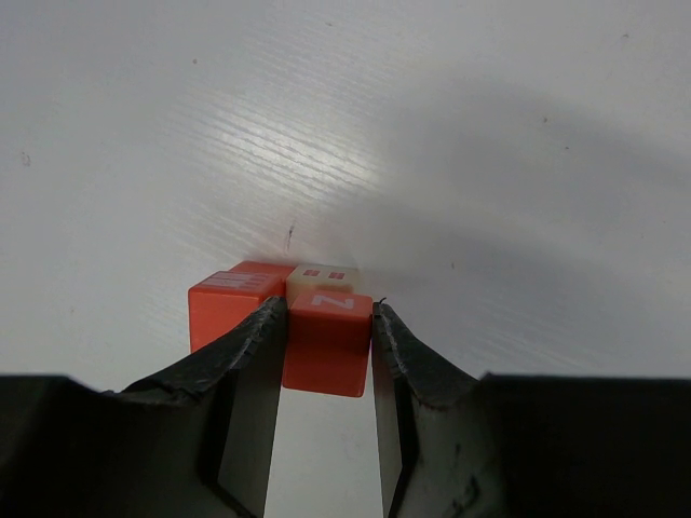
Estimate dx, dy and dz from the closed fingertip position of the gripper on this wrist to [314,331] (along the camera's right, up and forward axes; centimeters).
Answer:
(-0.5, -0.7, -0.3)

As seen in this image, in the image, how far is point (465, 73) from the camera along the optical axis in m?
0.187

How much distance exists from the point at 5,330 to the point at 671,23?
0.364 m

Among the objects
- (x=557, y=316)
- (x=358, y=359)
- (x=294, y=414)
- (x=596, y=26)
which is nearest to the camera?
(x=358, y=359)

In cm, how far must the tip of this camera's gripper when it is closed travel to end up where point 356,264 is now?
6.5

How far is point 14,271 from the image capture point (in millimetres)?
232

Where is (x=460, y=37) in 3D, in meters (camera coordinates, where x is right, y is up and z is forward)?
(0.050, 0.099, 0.184)

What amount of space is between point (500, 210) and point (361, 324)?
9.7cm

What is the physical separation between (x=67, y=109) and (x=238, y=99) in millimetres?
88

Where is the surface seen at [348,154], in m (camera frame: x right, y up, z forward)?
(0.001, 0.051, 0.200)

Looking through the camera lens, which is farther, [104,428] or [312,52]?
[312,52]

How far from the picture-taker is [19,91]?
0.209 meters

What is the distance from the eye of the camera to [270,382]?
119mm

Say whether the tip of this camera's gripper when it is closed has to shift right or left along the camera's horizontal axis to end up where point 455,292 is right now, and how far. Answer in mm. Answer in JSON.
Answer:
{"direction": "right", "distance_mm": 60}

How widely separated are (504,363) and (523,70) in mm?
138

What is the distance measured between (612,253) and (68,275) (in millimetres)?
278

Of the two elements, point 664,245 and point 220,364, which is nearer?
point 220,364

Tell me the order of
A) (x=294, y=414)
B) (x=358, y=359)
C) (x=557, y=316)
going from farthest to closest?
(x=294, y=414)
(x=557, y=316)
(x=358, y=359)

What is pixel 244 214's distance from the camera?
21.1 centimetres

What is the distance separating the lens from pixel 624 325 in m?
0.204

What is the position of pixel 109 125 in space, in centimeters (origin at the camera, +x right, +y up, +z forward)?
(-11.7, 6.8, 20.8)

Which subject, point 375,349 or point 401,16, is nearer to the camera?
point 375,349

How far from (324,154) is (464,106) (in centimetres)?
6.7

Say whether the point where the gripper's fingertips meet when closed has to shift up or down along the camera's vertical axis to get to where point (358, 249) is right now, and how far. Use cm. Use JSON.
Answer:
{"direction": "up", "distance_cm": 2.3}

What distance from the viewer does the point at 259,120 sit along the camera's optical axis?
200 mm

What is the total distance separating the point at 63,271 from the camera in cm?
22.9

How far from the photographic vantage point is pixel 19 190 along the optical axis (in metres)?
0.221
